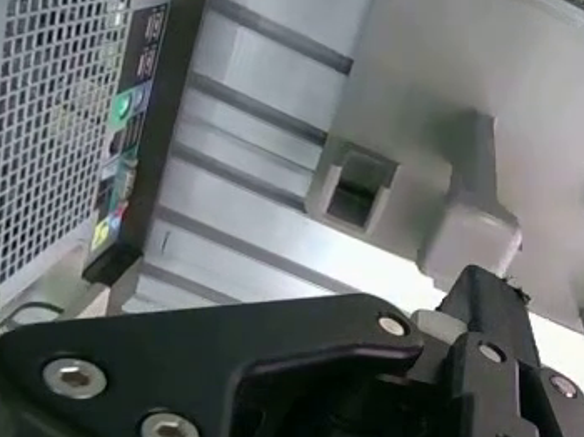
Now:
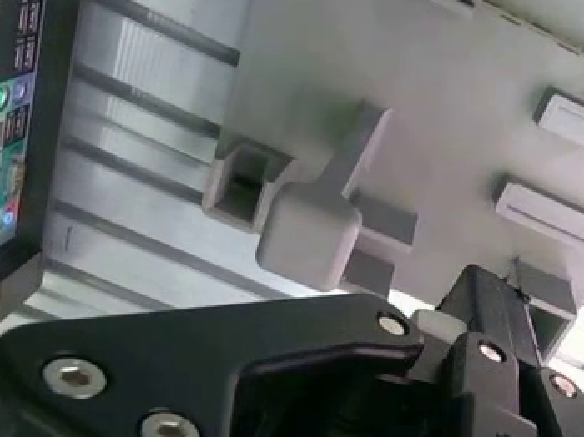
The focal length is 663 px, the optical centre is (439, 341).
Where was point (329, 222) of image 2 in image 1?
[496, 230]
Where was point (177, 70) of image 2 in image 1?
[287, 78]
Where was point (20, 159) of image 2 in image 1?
[132, 165]
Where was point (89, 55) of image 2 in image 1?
[203, 63]
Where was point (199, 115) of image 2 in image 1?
[306, 122]
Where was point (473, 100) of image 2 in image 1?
[581, 108]
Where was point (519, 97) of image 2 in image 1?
out of view
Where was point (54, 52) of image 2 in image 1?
[172, 60]
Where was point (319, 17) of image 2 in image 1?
[435, 25]
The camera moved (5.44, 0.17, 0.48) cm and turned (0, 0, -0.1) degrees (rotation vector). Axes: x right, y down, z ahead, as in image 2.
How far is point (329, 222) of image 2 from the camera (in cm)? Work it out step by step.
In image 1: (496, 230)
Lens distortion: small
Corrected for the turn = (496, 230) rotated by (0, 0, 0.1) degrees = (496, 230)
Shift in x = 496 − 329 = 167 px
Pixels from centre = 496 − 439 = 57 px
Depth = (focal length × move right − pixels from centre × move ahead) / shift = (663 × 5.44 − 57 × 0.48) / 167 = (3606.72 − 27.36) / 167 = 3579.36 / 167 = 21.4 cm
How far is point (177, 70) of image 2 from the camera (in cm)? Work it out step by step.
In image 1: (287, 78)
Lens distortion: small
Corrected for the turn = (287, 78) rotated by (0, 0, 0.1) degrees = (287, 78)
Shift in x = 287 − 177 = 110 px
Pixels from centre = 287 − 439 = -152 px
Depth = (focal length × move right − pixels from centre × move ahead) / shift = (663 × 5.44 − (-152) × 0.48) / 110 = (3606.72 − (-72.96)) / 110 = 3679.68 / 110 = 33.5 cm
